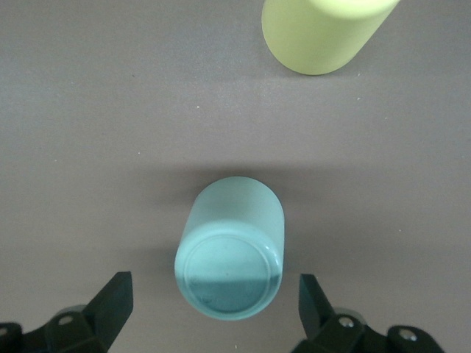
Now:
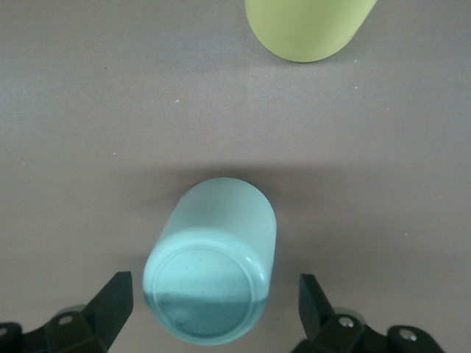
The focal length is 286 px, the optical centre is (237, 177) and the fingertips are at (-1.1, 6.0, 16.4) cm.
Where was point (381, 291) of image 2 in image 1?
[378, 283]
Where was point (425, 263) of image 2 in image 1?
[417, 257]
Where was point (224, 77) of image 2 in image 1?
[240, 86]
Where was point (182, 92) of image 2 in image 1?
[202, 99]
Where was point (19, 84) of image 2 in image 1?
[54, 89]
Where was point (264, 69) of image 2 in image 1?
[277, 80]
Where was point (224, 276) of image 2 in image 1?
[245, 260]
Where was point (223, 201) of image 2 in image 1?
[241, 197]
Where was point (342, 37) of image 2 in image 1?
[347, 54]
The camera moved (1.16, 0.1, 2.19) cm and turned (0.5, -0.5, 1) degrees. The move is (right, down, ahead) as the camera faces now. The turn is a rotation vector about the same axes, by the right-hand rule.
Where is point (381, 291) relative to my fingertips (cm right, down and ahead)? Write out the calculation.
In image 1: (378, 283)
Lens distortion: small
Corrected for the turn = (378, 283) rotated by (-0.5, 0.5, -1) degrees = (383, 284)
Shift in y = 284 - 291 = -7 px, too small to triangulate
Depth: about 20.4 cm
Right of the camera = (x - centre x) * depth / focal length = (381 - 237) * 20.4 / 286 = 10.3 cm
Down from the camera = (y - centre y) * depth / focal length = (291 - 177) * 20.4 / 286 = 8.1 cm
From the fingertips = (right, down, depth) - fingertips = (10.3, 8.1, 20.4) - (-1.1, 6.0, 16.4) = (11.4, 2.1, 4.0) cm
If I closed now, would that point be between the fingertips? no
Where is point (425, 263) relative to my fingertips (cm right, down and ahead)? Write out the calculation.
In image 1: (417, 257)
Lens distortion: small
Corrected for the turn = (417, 257) rotated by (-0.5, 0.5, -1) degrees = (422, 257)
Shift in y = 257 - 263 = -6 px, too small to triangulate
Depth: about 19.9 cm
Right of the camera: about 13.2 cm
Down from the camera: about 6.1 cm
From the fingertips = (right, down, depth) - fingertips = (13.2, 6.1, 19.9) - (-1.1, 6.0, 16.4) = (14.3, 0.1, 3.5) cm
If I closed now, would that point be between the fingertips? no
